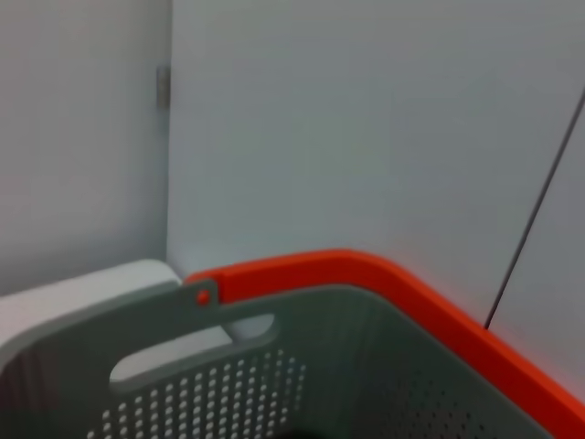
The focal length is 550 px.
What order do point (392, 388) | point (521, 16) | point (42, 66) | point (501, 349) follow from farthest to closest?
point (42, 66) > point (392, 388) > point (501, 349) > point (521, 16)

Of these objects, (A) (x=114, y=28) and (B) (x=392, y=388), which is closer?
(B) (x=392, y=388)

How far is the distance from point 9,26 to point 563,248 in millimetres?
458

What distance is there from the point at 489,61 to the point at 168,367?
0.835 ft

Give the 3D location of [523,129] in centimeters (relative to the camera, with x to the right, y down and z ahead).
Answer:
(11.3, -4.7, 28.1)

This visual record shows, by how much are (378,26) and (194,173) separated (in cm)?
28.0

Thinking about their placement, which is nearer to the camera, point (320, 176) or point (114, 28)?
point (320, 176)

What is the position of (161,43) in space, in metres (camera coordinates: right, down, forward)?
(-0.132, -0.172, 0.537)

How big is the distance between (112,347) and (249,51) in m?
0.26

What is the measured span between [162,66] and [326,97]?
0.746 ft

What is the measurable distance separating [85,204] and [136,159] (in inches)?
2.86

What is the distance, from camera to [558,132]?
0.27 metres

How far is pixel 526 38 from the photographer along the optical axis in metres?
0.27

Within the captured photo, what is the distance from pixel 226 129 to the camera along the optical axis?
1.628ft

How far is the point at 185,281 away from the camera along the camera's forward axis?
0.32 meters

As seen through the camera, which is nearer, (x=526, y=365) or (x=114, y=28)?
(x=526, y=365)

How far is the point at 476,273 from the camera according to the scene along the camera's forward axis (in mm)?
323

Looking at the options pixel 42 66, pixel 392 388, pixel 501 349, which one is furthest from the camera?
pixel 42 66

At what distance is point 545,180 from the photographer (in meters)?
0.28

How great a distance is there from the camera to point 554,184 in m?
0.28

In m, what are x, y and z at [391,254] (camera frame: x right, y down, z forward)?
(0.063, 0.022, 0.373)

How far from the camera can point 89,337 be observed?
28.7 centimetres

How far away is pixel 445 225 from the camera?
33.3cm
